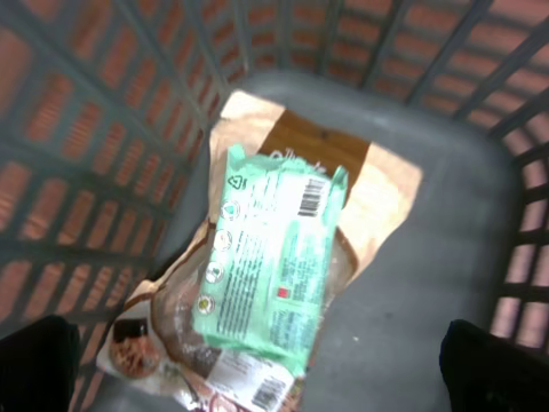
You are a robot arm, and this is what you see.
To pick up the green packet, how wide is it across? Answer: The estimated width of the green packet is 2.7 inches.
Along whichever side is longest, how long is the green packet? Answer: The longest visible dimension of the green packet is 4.7 inches.
